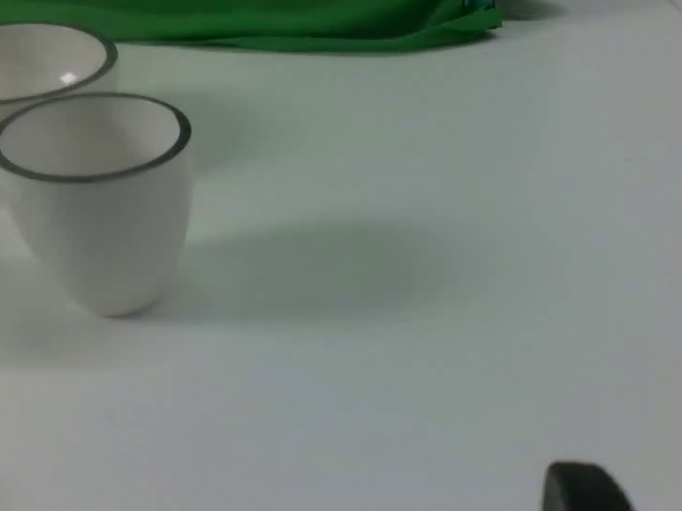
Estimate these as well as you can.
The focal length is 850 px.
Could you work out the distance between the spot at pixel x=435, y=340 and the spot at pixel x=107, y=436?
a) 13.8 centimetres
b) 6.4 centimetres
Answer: a
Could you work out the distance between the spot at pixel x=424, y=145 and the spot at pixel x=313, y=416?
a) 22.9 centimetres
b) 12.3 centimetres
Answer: a
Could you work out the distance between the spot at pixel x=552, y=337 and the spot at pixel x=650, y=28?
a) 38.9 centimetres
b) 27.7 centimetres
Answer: a
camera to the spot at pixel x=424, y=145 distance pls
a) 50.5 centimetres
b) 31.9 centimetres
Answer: a
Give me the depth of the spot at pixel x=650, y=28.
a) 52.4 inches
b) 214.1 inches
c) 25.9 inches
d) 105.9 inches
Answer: c
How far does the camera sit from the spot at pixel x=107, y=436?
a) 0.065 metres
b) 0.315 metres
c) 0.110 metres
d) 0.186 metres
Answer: b
